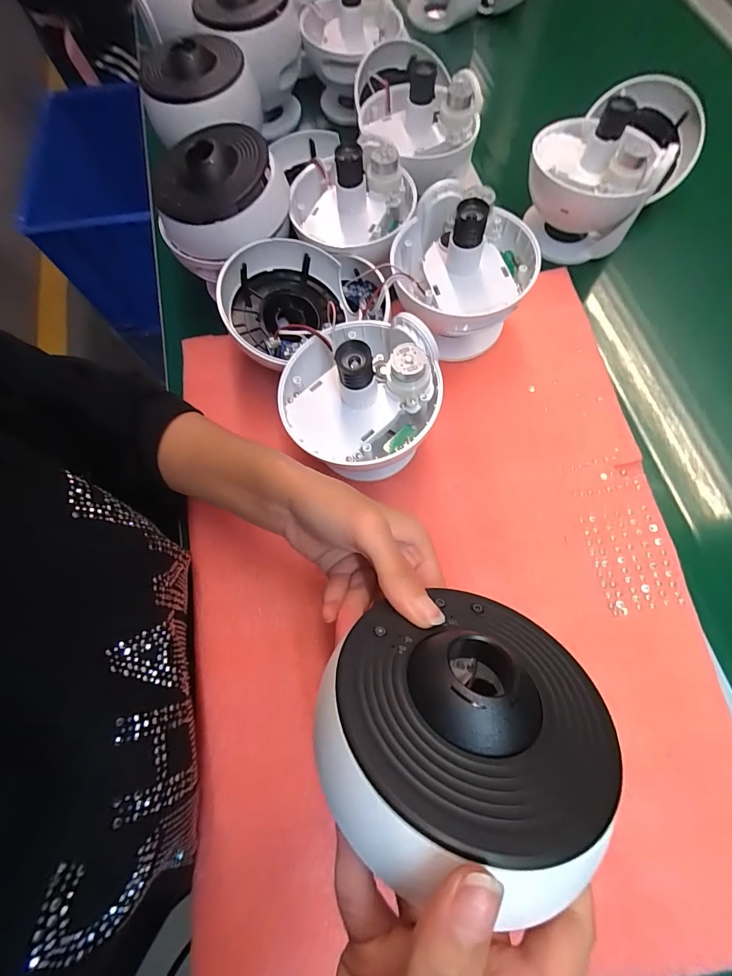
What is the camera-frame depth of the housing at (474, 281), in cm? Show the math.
Opposite edges: (526, 226), (439, 358)
Real span across the view: about 13.4 cm
Span in pixels = sqrt((526 - 439)^2 + (358 - 226)^2) = 158 px
Focal length: about 400 px
Depth = focal length * real span / span in pixels = 400 * 13.4 / 158 = 33.9 cm
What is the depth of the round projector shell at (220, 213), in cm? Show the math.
Opposite edges: (183, 139), (248, 245)
Real span across the view: about 11.0 cm
Span in pixels = sqrt((248 - 183)^2 + (245 - 139)^2) = 124 px
Depth = focal length * real span / span in pixels = 400 * 11.0 / 124 = 35.5 cm
